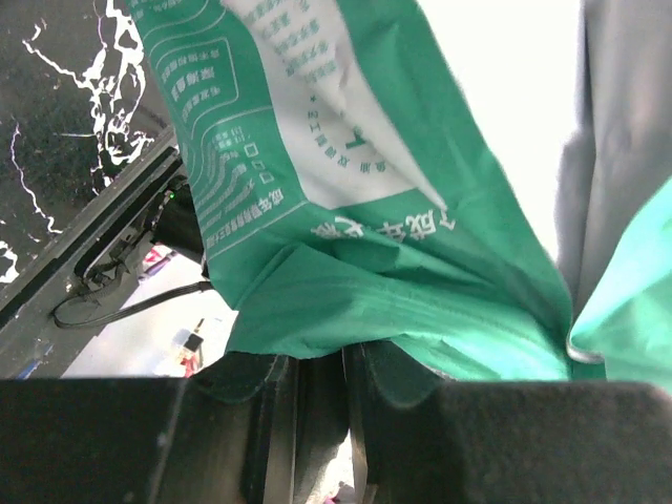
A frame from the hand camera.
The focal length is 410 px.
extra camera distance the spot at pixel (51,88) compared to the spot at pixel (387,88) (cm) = 9.0
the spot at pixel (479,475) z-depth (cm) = 2.9
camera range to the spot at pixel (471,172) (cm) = 11.9
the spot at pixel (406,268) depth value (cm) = 12.1
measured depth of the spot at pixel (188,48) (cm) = 11.7
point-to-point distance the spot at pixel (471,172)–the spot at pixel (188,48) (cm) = 8.9
